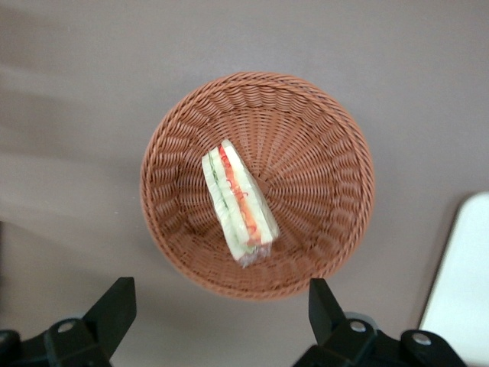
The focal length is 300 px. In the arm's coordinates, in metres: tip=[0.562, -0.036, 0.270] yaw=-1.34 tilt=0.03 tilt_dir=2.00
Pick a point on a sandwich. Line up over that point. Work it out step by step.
Sandwich: pixel (238, 202)
Going straight down, the gripper lands at: (238, 209)
Error right in the picture ~ -0.001 m
Error up in the picture ~ 0.005 m
Picture right, in the arm's axes = (cos(yaw), sin(yaw)) = (cos(-1.34), sin(-1.34)) = (0.229, -0.973)
Picture up, in the arm's axes = (-sin(yaw), cos(yaw)) = (0.973, 0.229)
Move = error right * picture right + error up * picture up = -0.001 * (0.229, -0.973) + 0.005 * (0.973, 0.229) = (0.005, 0.002) m
Goal = tip + move = (0.562, -0.036) + (0.005, 0.002) = (0.567, -0.034) m
Distance to move = sqrt(0.005**2 + 0.002**2) = 0.005 m
Lined up before the move (within 0.02 m)? 0.005 < 0.02, so yes
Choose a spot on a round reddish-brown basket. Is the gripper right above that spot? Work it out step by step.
Round reddish-brown basket: pixel (336, 129)
Going straight down, the gripper lands at: (238, 209)
Error right in the picture ~ 0.119 m
Error up in the picture ~ 0.086 m
Picture right, in the arm's axes = (cos(yaw), sin(yaw)) = (cos(-1.34), sin(-1.34)) = (0.229, -0.973)
Picture up, in the arm's axes = (-sin(yaw), cos(yaw)) = (0.973, 0.229)
Move = error right * picture right + error up * picture up = 0.119 * (0.229, -0.973) + 0.086 * (0.973, 0.229) = (0.111, -0.096) m
Goal = tip + move = (0.562, -0.036) + (0.111, -0.096) = (0.673, -0.132) m
Distance to move = sqrt(0.111**2 + (-0.096)**2) = 0.147 m
Lined up (within 0.02 m)? 0.147 >= 0.02, so no
